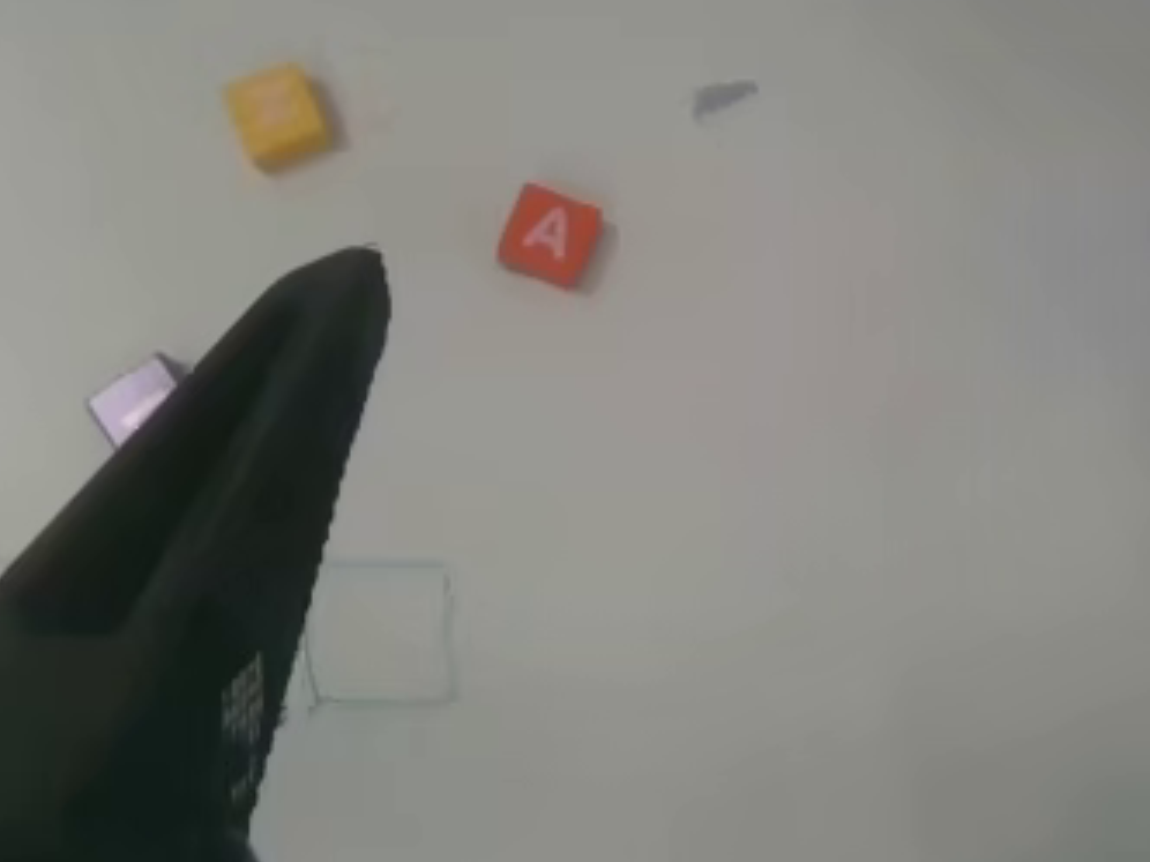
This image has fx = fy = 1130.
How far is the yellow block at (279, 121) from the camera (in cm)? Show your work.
Physical span ≈ 3.4 cm
Opposite edges: (262, 74), (294, 162)
Apparent span = √((294 − 262)² + (162 − 74)²) = 94 px
Distance = focal length × physical span ÷ apparent span = 1130 × 3.4 ÷ 94 = 40.9 cm
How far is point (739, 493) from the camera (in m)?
0.41
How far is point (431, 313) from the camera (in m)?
0.41
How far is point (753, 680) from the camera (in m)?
0.39
